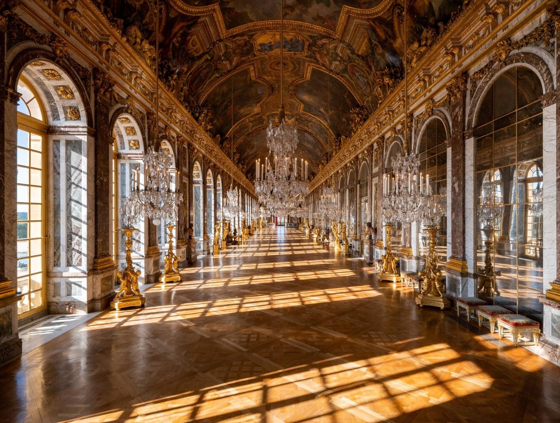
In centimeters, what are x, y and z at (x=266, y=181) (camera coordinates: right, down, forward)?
(-39, -85, 859)

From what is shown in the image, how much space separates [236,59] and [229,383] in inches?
503

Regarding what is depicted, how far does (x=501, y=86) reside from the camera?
557 centimetres

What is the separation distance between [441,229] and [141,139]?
332 inches

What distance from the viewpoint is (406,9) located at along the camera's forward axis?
296 inches

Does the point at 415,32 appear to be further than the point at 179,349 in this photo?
Yes

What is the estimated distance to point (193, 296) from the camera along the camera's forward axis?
745cm

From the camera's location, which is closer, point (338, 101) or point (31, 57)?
point (31, 57)

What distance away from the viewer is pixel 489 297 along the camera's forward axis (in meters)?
5.88

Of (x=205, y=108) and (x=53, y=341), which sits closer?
(x=53, y=341)

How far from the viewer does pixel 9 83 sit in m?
4.23

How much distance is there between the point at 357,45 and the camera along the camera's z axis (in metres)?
10.9

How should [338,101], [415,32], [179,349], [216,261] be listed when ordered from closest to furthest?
[179,349], [415,32], [216,261], [338,101]

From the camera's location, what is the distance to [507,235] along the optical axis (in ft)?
17.4

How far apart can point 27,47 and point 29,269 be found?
3706mm

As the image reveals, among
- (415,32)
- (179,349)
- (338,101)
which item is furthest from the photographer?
(338,101)

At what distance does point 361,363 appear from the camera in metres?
3.99

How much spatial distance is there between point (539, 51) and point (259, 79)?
43.0 ft

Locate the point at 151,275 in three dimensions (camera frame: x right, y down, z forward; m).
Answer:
(-3.83, 1.90, 9.09)

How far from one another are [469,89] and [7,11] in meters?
8.06

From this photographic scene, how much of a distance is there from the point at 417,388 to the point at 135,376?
3283mm

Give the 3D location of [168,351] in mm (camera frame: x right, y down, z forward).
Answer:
(-1594, 2002, 4332)

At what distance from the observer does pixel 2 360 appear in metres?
3.91
